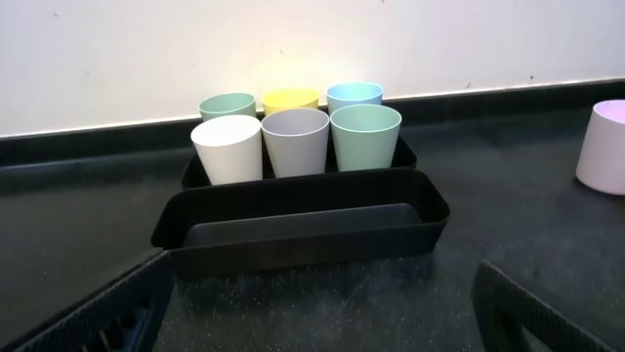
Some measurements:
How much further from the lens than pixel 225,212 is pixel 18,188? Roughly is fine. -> 10 cm.
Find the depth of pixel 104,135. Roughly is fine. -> 47 cm.
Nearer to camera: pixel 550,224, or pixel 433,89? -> Pixel 550,224.
